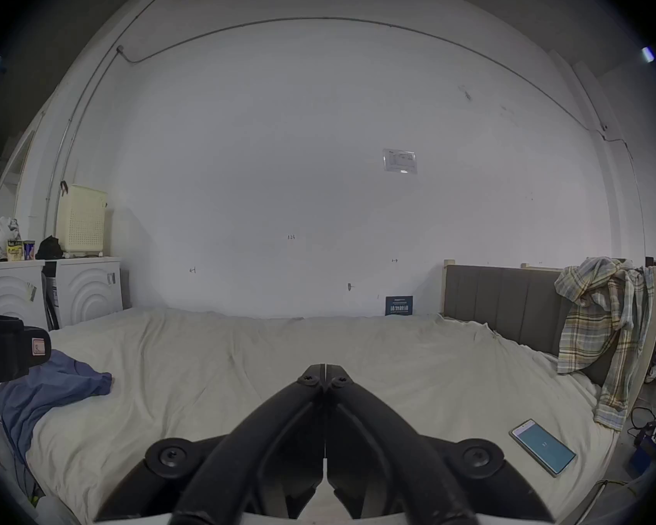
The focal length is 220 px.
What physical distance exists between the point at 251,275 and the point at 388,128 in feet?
4.218

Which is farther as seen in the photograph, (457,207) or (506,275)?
(457,207)

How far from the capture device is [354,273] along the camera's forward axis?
126.1 cm

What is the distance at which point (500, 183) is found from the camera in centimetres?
128.7

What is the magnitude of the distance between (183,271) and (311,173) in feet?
3.349

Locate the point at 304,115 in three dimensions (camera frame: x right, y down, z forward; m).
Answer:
(-0.152, -0.962, 1.234)

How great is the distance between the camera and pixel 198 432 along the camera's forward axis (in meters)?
0.285

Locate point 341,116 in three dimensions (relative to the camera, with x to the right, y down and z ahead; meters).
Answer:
(0.092, -0.961, 1.242)

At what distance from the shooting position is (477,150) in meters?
1.279

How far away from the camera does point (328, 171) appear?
124.7cm

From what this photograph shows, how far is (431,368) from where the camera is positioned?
55.6cm

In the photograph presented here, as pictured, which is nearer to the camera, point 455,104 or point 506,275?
point 506,275

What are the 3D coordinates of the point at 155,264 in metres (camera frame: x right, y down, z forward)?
(-1.181, 0.001, 1.208)

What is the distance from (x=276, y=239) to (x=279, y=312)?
421 mm

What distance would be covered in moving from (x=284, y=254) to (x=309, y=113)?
94.4 cm

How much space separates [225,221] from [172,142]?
822 mm

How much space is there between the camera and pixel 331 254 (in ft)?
4.118

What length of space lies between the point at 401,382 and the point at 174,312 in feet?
3.999

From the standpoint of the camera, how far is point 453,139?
1.273m

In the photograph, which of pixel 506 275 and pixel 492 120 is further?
pixel 492 120

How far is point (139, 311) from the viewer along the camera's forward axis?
3.183ft
